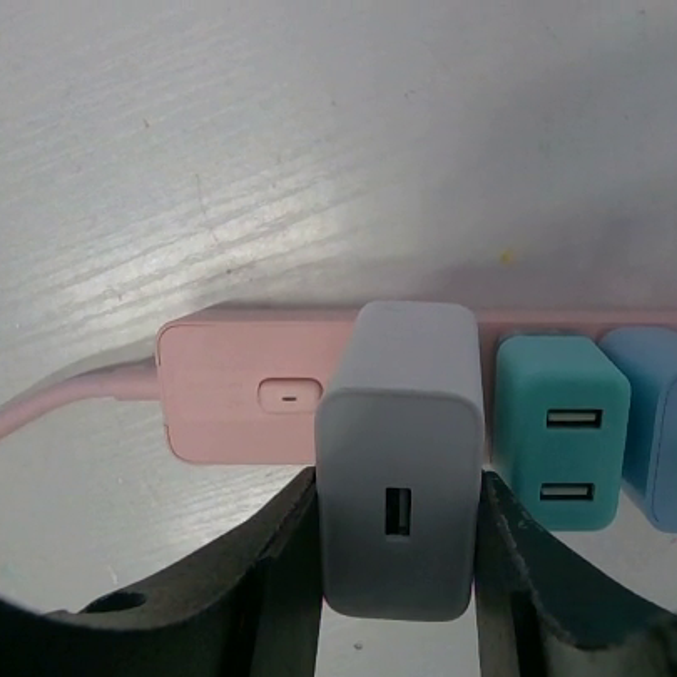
> Horizontally in the photo, is the path from the pink power strip to the grey charger at (402, 410) to the right or to the left?
right
> Compared with the pink power strip, is the teal charger at (560, 408) further right or left in the photo?
right
> Which is it for the pink power strip to reach the grey charger at (402, 410): farther from the camera, or closer to it?
closer
